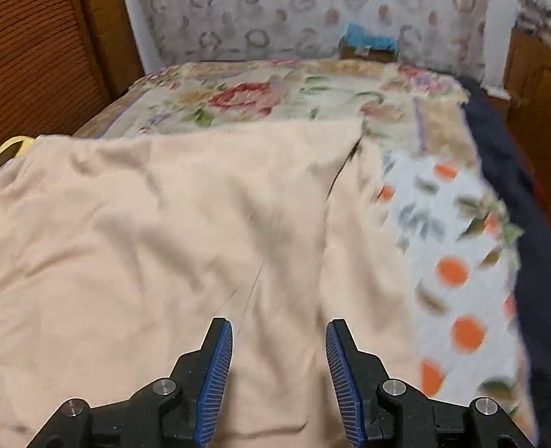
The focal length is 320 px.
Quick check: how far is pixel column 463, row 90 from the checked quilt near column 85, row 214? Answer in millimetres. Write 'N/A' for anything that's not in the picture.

N/A

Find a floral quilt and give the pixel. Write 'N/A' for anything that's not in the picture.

column 271, row 99

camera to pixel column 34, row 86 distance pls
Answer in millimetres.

I'd say 793 millimeters.

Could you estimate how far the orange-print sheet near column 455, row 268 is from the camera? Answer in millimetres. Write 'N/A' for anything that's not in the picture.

Somewhere near 158 millimeters.

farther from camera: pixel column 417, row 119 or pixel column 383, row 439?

Pixel column 417, row 119.

